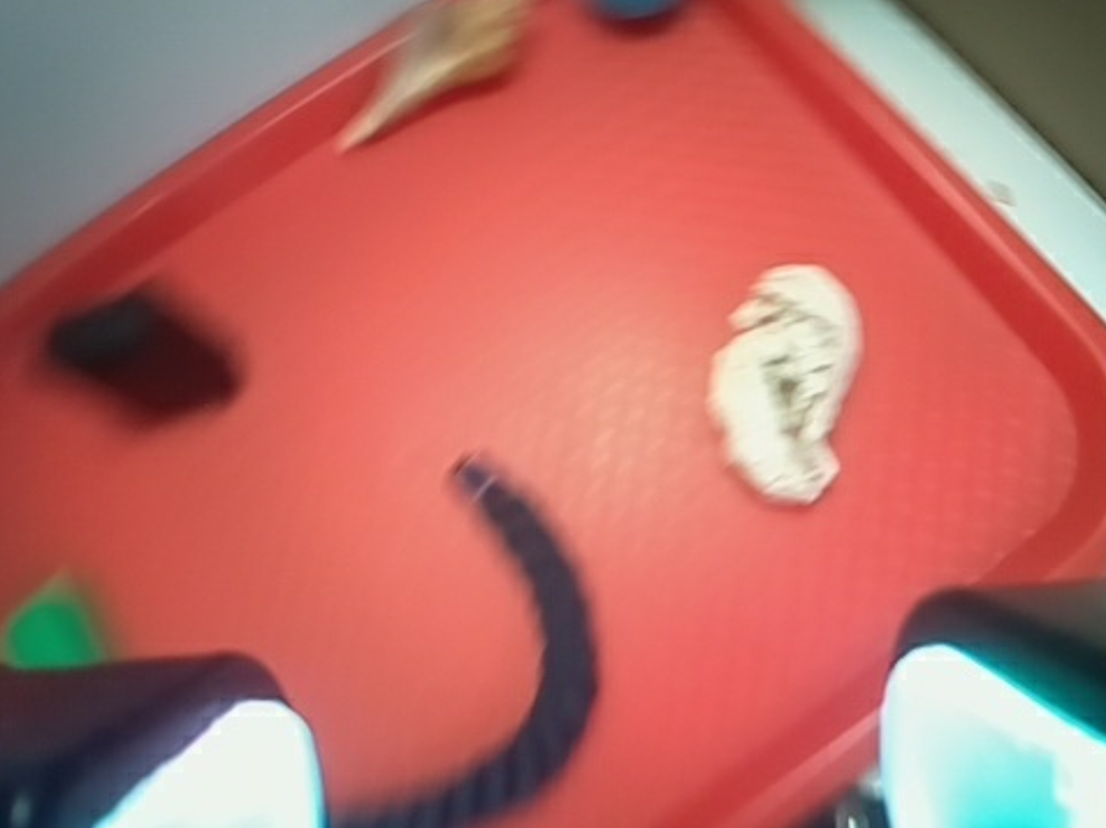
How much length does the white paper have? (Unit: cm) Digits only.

7.8

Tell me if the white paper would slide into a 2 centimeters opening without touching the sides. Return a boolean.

False

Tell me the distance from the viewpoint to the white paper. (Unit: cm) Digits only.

23.9

